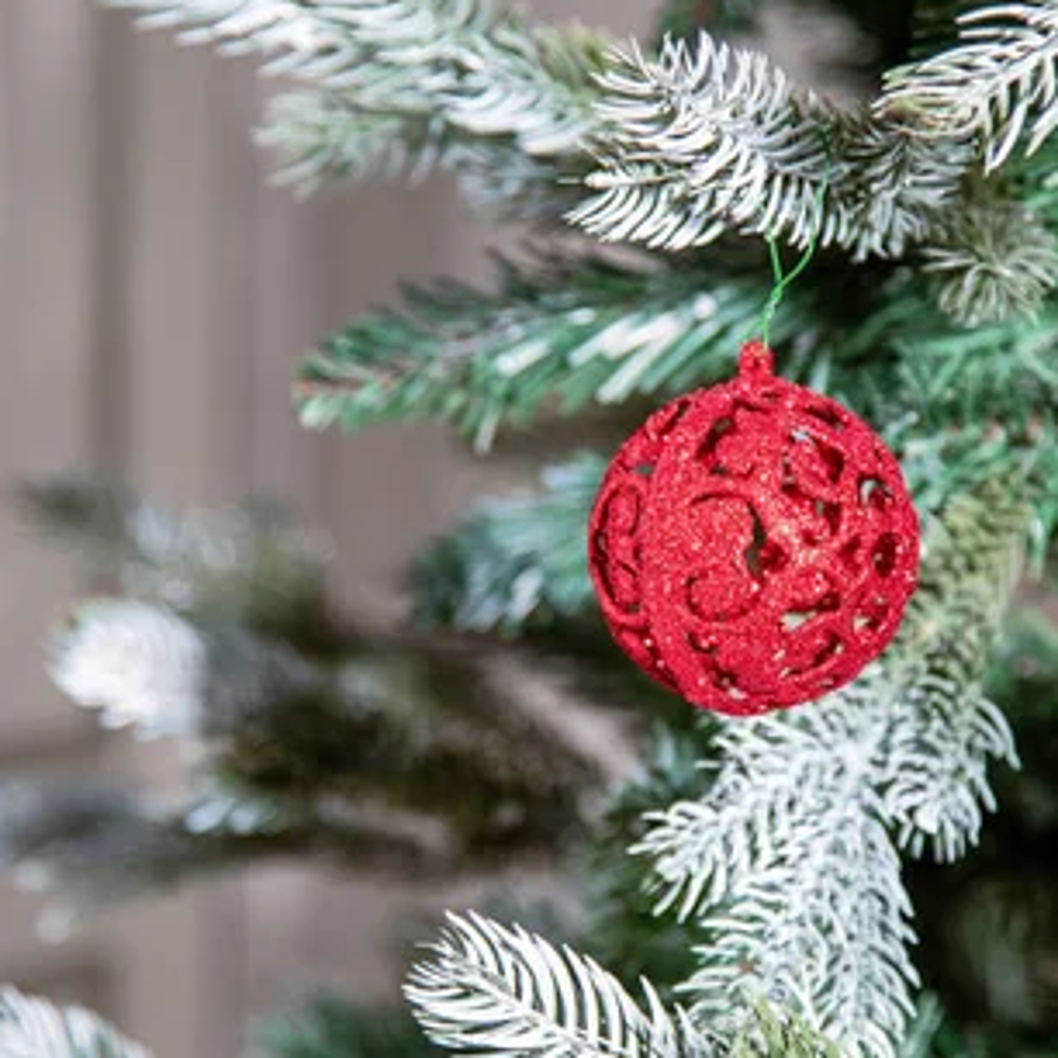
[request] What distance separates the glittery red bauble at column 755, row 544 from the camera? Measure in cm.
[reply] Somewhere near 55.4 cm.
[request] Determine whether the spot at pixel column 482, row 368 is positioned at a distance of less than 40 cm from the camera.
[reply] no
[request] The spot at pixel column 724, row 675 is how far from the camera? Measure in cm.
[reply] Roughly 54.4 cm.
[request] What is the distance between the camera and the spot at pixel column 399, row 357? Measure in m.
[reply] I'd say 0.628 m.
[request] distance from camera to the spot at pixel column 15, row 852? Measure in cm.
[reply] Roughly 80.2 cm from the viewpoint.
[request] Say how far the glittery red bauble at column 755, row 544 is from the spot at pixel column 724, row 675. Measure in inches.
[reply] 1.0 in or so.
